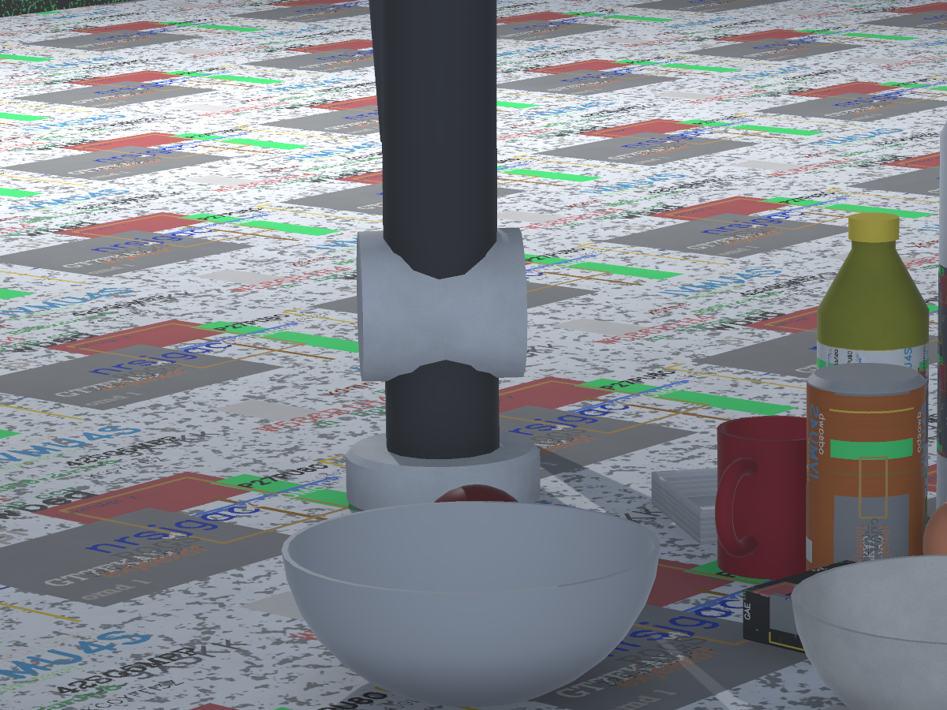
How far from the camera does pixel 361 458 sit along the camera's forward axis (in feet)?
7.742

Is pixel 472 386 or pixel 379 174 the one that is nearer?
pixel 472 386

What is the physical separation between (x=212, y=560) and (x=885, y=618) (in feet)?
1.517

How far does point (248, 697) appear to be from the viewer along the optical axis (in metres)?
1.978

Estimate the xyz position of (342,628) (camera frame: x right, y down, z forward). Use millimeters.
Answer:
(-65, 136, 1926)

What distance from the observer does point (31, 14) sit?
5156mm

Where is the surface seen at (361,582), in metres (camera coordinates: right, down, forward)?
(-0.059, 0.120, 2.049)

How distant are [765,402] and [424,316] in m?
0.418

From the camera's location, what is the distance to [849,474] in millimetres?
2138

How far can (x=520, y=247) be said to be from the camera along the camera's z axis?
2342mm

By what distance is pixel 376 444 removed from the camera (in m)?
2.395

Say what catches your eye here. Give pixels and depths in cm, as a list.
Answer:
- mug (761, 496): 218.9 cm

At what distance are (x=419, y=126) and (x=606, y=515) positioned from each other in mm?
350

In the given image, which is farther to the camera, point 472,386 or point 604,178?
point 604,178

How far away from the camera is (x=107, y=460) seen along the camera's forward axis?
252.0cm

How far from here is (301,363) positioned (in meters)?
2.825

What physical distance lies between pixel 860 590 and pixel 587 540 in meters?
0.162

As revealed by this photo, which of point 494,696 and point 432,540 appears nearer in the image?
point 494,696
